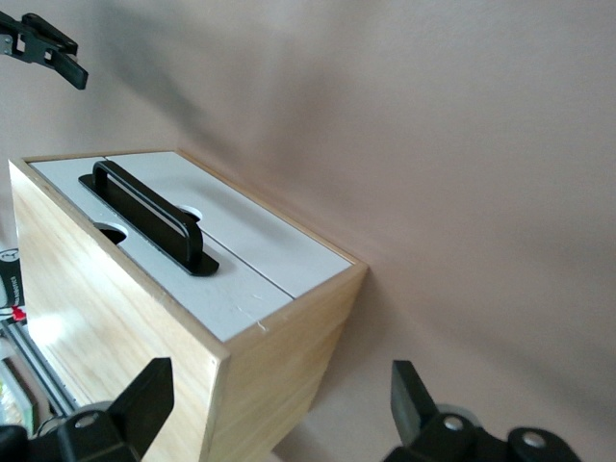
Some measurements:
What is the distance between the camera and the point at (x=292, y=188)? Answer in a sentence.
From the viewpoint of this photo, the point at (x=292, y=188) is 43.5 cm away.
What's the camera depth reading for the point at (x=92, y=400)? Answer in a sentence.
Seen from the camera, the point at (x=92, y=400) lies at a depth of 41.8 cm.
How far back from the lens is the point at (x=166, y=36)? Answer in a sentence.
From where the picture was taken, the point at (x=166, y=36) is about 50.4 cm away.
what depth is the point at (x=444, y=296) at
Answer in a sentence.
The range from the camera to the point at (x=444, y=296) is 35.3 cm.
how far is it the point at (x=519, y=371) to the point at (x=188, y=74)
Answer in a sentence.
The actual distance between the point at (x=519, y=371) and the point at (x=188, y=74) is close to 51.3 cm.
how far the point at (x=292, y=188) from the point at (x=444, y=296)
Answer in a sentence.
In the real scene, the point at (x=292, y=188) and the point at (x=444, y=296) are separated by 20.4 cm, point to point.
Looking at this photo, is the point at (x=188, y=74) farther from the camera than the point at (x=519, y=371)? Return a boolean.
True
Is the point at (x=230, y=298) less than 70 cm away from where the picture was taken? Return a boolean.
True
